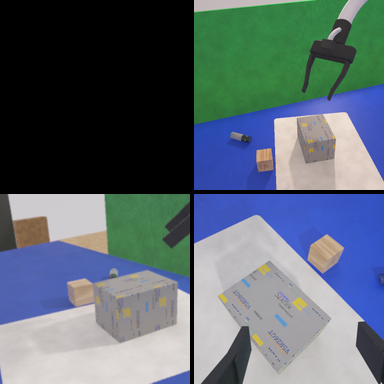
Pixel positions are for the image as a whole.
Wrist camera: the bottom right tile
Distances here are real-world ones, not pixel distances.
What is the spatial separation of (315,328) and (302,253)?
189 mm

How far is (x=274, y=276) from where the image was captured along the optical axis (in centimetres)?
23.4

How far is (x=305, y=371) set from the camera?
25.3 centimetres

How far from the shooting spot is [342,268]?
0.341m

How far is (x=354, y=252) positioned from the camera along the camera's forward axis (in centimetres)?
36.1

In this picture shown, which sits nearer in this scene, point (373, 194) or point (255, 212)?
point (255, 212)

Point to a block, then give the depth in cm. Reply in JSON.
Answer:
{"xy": [325, 253], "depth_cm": 30.3}

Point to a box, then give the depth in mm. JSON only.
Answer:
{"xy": [274, 315], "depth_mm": 209}

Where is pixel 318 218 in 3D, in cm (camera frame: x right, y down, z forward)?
(6.7, -15.8, 40.4)

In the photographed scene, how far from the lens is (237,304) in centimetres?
21.3

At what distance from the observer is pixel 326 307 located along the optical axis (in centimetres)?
30.1

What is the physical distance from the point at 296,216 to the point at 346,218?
0.372 ft

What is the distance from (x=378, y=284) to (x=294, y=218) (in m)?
0.223

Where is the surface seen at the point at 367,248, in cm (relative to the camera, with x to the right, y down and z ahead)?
(15.9, -8.3, 36.8)

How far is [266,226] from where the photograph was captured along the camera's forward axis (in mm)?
384

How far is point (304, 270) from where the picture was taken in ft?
1.096

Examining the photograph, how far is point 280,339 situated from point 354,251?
0.254 m

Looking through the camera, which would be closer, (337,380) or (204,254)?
(337,380)
